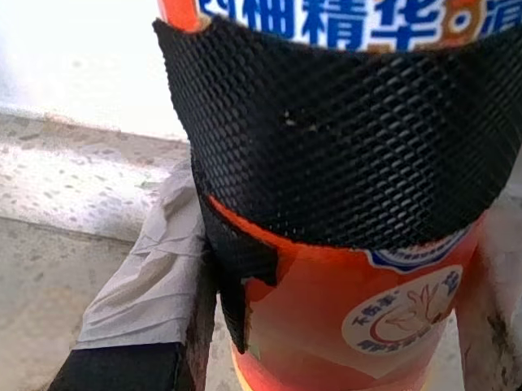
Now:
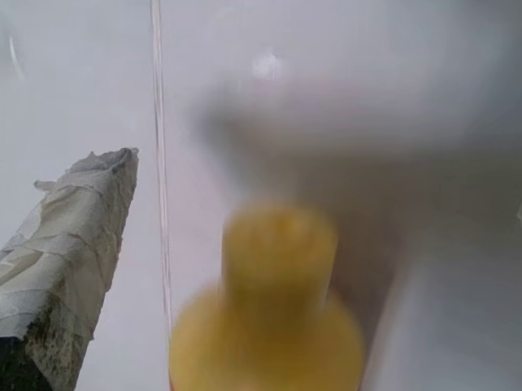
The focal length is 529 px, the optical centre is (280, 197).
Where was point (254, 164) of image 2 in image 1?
out of view
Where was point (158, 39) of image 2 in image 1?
out of view
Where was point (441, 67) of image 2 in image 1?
out of view
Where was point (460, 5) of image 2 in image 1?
out of view
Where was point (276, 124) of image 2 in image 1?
out of view
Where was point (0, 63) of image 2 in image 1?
out of view
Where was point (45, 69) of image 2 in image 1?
out of view
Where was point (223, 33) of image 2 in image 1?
out of view
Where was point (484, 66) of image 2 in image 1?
out of view
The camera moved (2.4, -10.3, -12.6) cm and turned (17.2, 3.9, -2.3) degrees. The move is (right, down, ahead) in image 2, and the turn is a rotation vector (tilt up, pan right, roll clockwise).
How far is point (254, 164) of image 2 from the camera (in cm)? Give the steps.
Match in image 1: out of view, so can't triangulate
Depth by eye ≈ 16.1 cm
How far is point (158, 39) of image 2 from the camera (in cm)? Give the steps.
Match in image 1: out of view, so can't triangulate
Depth by eye ≈ 14.2 cm
